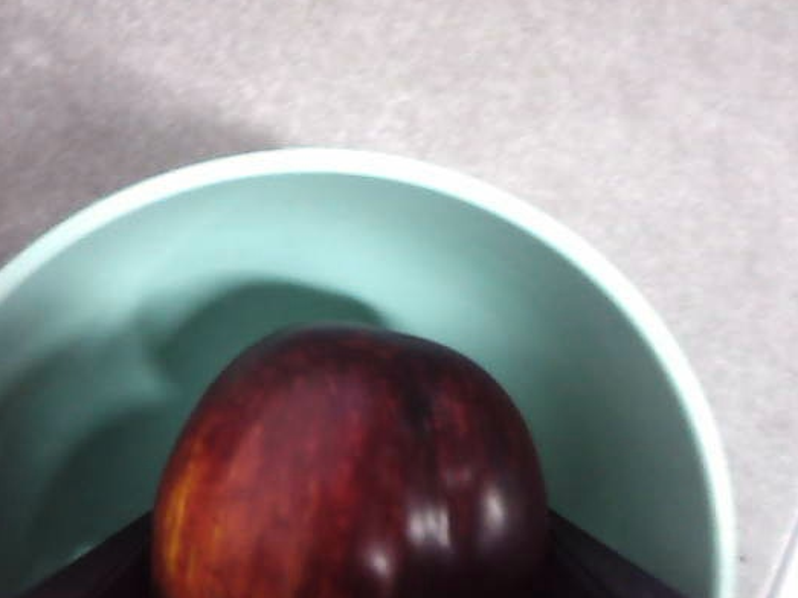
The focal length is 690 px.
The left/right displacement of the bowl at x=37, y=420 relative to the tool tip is 53 millimetres left.
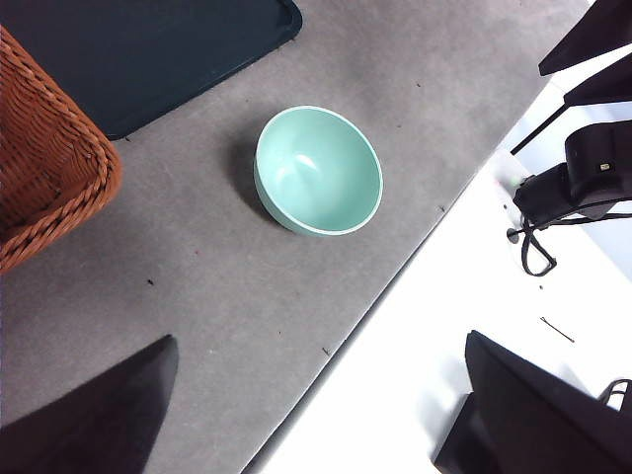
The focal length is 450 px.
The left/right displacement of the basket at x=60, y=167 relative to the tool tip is 189 millimetres left.
